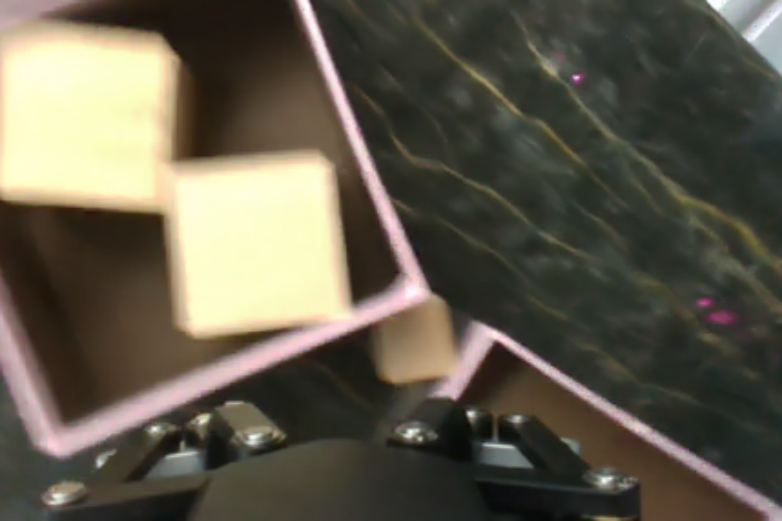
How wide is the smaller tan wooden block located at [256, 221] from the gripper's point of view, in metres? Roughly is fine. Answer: About 0.06m, judging by the image.
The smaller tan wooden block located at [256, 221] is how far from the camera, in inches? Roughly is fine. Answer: Roughly 12in.
